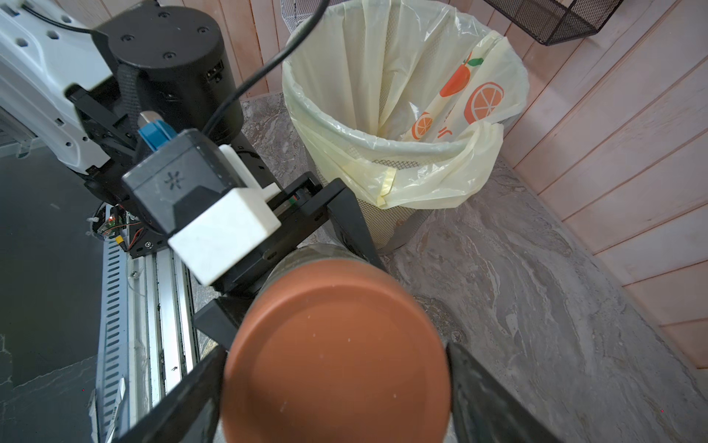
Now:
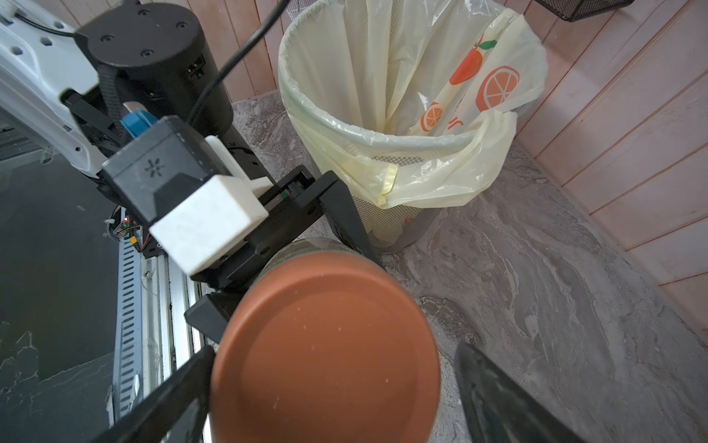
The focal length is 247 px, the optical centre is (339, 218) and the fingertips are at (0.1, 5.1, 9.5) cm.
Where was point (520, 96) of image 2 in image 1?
[505, 110]
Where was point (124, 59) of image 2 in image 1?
[146, 60]
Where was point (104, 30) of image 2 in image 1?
[124, 30]
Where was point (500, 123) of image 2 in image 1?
[490, 133]
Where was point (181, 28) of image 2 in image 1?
[202, 33]
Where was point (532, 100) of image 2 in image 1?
[516, 114]
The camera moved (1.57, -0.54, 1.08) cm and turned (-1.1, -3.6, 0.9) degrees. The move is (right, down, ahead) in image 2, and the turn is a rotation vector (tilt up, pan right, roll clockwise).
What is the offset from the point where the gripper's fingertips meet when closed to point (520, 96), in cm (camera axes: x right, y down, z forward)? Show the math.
In image 1: (505, 110)
Lens distortion: small
Without the rotation = (505, 110) rotated by (1.1, 3.6, -0.9) degrees = (528, 96)
Shift in x = 528 − 520 = 8 px, too small to triangulate
Depth ≈ 21.4 cm
Right of the camera ≈ 15.7 cm
Down from the camera ≈ -9.9 cm
From the fingertips = (right, down, depth) − fingertips = (15.7, -9.9, 21.4) − (0.1, 5.1, 9.5) = (15.6, -15.0, 11.9) cm
Between the fingers? no
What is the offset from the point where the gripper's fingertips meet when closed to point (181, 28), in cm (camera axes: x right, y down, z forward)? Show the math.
In image 1: (202, 33)
Lens distortion: small
Without the rotation = (202, 33) rotated by (1.1, 3.6, -0.9) degrees = (217, 34)
Shift in x = 217 − 181 = 36 px
Pixels from centre = 217 − 339 = -122 px
Depth = (focal length × move right − pixels from centre × move ahead) ÷ shift = (247 × 1.57 − (-122) × 1.08) ÷ 36 = (387.79 − (-131.76)) ÷ 36 = 519.55 ÷ 36 = 14.4 cm
Right of the camera ≈ -9.2 cm
Down from the camera ≈ -10.4 cm
From the fingertips = (right, down, depth) − fingertips = (-9.2, -10.4, 14.4) − (0.1, 5.1, 9.5) = (-9.3, -15.5, 4.9) cm
Between the fingers? no
